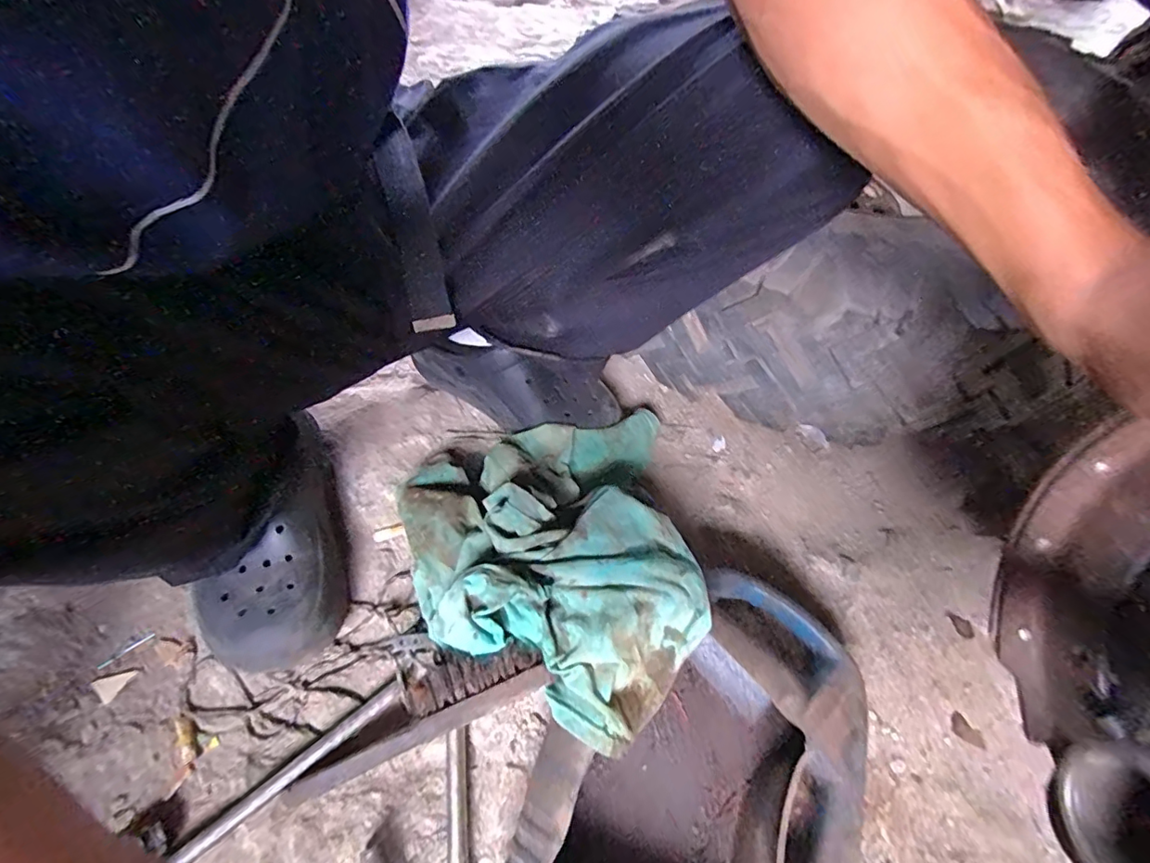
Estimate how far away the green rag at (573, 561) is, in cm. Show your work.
Edges: (522, 430), (608, 757)
Real size ≈ 31.0 cm
Size in pixels = √((608 − 522)² + (757 − 430)²) = 338 px
Focal length ≈ 540 px
Depth = focal length × real size ÷ size in pixels = 540 × 31.0 ÷ 338 = 49.5 cm
